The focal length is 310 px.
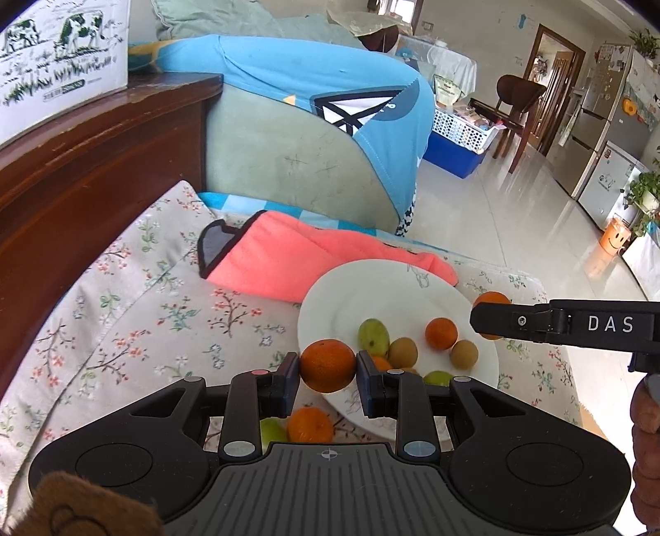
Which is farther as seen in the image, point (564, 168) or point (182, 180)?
point (564, 168)

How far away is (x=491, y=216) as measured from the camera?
4.459ft

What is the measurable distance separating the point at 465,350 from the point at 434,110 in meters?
0.302

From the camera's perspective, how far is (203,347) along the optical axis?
25.0 centimetres

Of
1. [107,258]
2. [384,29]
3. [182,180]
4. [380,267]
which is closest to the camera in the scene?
[107,258]

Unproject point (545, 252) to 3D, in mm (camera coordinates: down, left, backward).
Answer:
(-162, -1079, -1266)

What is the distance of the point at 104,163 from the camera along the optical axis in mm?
227

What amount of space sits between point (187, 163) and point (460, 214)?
1.206 metres

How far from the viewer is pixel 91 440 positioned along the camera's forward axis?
51 millimetres

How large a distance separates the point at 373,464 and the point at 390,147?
1.257 ft

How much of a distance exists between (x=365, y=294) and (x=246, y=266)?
12.5 centimetres

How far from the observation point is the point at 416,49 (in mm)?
1752

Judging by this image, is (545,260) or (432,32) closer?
(545,260)

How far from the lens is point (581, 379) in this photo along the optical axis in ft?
2.502

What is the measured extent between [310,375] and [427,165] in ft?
5.800

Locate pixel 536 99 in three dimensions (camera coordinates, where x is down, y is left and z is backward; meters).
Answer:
(-1.383, -1.534, -1.594)

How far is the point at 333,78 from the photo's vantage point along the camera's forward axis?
0.321 meters

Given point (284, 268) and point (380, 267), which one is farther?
point (380, 267)

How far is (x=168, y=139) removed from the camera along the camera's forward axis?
1.034 feet

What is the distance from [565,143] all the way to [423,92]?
3423 mm

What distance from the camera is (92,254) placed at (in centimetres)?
24.9

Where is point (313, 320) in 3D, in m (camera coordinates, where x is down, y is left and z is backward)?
(0.032, 0.015, -0.275)

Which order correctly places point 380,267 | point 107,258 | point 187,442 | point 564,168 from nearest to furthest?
point 187,442 → point 107,258 → point 380,267 → point 564,168
